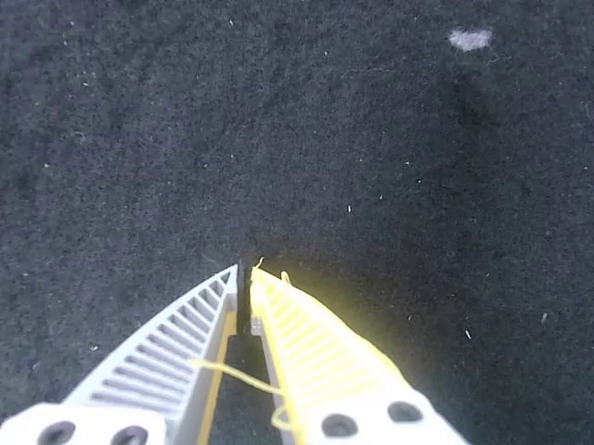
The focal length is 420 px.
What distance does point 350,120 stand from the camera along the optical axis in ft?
0.454

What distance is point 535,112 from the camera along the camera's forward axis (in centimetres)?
14.5

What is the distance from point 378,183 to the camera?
13.8cm

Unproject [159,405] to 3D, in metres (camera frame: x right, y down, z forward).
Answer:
(-0.023, 0.034, 0.076)

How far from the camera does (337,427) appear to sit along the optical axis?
0.071m

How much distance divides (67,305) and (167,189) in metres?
0.045

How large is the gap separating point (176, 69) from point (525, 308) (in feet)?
0.450

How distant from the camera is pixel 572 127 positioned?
0.145m

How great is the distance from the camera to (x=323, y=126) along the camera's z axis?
0.138 m

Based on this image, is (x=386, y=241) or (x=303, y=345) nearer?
(x=303, y=345)

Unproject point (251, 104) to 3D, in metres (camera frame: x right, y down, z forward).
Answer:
(-0.011, -0.036, 0.136)

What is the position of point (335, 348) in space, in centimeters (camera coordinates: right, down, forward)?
(1.1, 2.8, 8.9)

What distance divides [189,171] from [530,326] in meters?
0.122

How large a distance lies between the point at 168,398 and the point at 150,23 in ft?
0.369

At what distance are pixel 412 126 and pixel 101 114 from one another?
10.0cm

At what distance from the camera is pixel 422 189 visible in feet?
0.457

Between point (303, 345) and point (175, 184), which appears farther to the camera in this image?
point (175, 184)

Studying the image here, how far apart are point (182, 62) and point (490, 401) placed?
0.147 meters

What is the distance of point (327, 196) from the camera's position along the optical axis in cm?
13.6

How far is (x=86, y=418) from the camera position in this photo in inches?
2.69
